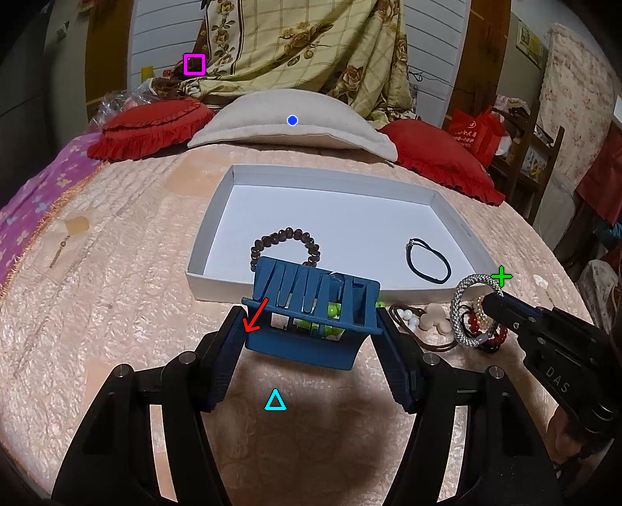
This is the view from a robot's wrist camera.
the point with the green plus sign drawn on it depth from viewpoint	22.1 centimeters
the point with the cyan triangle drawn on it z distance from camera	13.9 centimeters
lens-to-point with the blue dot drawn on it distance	41.8 centimeters
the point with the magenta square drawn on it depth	68.5 centimeters
